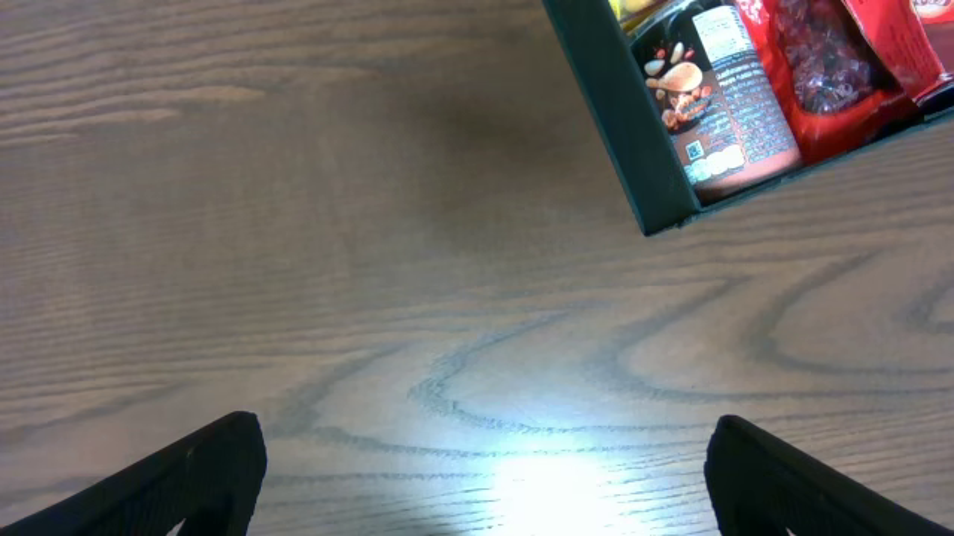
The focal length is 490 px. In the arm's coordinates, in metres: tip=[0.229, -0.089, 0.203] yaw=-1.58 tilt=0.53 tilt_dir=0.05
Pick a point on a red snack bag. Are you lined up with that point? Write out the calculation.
Red snack bag: at (839, 94)
Where the gripper would land: (491, 344)
Gap right in the image ≈ 0.185 m
Gap up in the image ≈ 0.138 m
Image right, in the arm's axes = (cos(yaw), sin(yaw)) = (cos(-1.58), sin(-1.58)) = (-0.009, -1.000)
Image up, in the arm's axes = (-sin(yaw), cos(yaw)) = (1.000, -0.009)
Move = gap right * image right + gap up * image up = 0.185 * (-0.009, -1.000) + 0.138 * (1.000, -0.009) = (0.136, -0.186) m
New position = tip + move = (0.229, -0.089) + (0.136, -0.186) = (0.365, -0.275) m
Length of the move = sqrt(0.136^2 + (-0.186)^2) = 0.230 m
Lined up (within 0.02 m)? 0.230 >= 0.02, so no
